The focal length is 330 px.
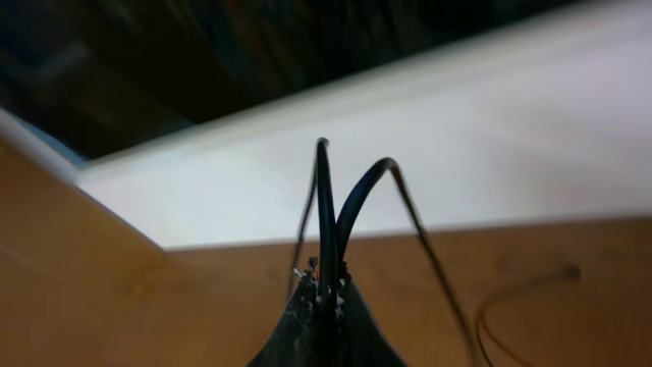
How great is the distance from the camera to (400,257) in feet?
2.395

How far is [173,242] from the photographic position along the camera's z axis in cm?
108.4

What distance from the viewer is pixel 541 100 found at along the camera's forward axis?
1.521 ft

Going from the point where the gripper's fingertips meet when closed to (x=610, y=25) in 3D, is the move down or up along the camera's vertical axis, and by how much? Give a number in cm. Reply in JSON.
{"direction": "up", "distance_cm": 22.0}

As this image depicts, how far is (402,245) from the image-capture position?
2.450 ft

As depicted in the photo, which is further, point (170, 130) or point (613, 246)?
point (170, 130)

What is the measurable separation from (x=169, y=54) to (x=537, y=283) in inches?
33.88

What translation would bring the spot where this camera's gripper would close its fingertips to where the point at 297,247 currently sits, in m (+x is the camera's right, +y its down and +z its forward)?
(-0.067, 0.140, 0.795)

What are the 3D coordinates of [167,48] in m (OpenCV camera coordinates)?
(-0.340, -0.293, 0.718)

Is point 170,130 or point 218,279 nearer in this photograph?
point 170,130

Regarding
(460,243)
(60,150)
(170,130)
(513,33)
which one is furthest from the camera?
(60,150)

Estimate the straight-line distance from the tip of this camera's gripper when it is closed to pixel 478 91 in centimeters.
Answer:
47.0

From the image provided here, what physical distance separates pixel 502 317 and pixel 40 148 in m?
1.175

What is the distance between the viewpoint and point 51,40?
738mm

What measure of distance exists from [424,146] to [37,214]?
3.268 ft

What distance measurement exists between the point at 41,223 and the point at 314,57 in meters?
0.852

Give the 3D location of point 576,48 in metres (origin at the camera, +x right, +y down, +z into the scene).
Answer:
(0.315, -0.166, 0.407)

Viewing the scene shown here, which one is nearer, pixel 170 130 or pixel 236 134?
pixel 236 134

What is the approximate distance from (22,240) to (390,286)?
3.049 feet

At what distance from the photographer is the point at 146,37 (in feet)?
2.340

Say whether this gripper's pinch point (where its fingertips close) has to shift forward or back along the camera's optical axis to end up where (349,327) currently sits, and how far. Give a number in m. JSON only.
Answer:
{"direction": "back", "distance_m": 0.027}

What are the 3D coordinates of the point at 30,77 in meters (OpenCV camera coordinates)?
(-0.722, -0.257, 0.807)

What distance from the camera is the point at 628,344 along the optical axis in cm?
47.1

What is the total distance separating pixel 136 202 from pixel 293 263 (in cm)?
49.4

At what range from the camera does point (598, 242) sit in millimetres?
570

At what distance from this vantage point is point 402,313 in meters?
0.646

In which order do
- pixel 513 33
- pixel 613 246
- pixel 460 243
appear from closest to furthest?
pixel 513 33
pixel 613 246
pixel 460 243
